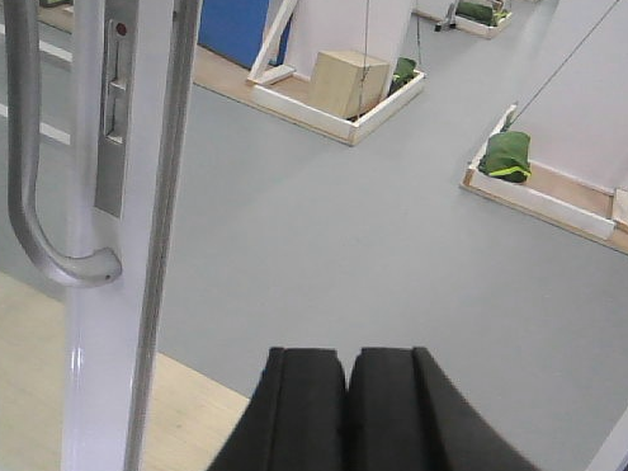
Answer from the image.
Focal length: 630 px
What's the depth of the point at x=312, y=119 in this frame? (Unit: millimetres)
2817

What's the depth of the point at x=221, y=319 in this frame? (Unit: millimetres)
1641

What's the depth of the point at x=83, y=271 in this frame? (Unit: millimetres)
497

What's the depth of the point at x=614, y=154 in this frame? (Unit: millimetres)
2856

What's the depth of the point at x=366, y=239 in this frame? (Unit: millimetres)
2140

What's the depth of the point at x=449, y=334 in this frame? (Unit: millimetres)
1802

